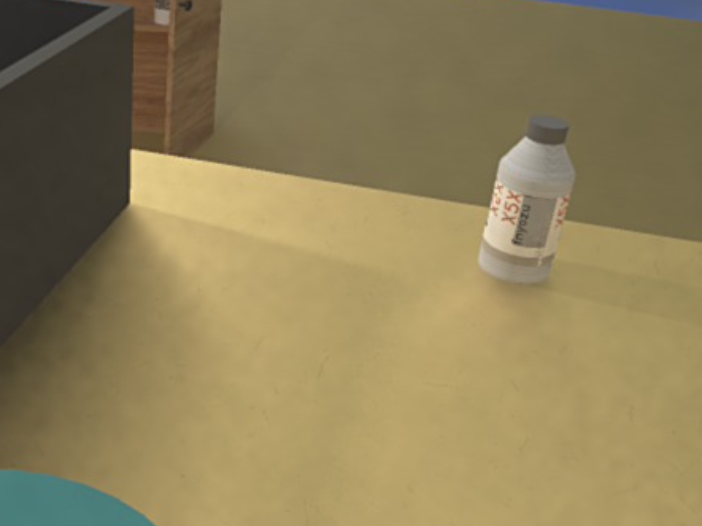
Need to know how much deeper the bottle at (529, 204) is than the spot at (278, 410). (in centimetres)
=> 16.3 cm
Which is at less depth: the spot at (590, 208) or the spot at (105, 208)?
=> The spot at (105, 208)
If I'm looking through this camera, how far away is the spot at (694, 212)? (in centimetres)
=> 274.4 cm
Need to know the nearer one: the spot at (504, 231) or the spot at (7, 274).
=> The spot at (7, 274)
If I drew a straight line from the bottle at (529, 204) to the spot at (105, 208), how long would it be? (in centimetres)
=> 33.3 cm
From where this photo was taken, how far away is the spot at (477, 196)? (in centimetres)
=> 265.8 cm
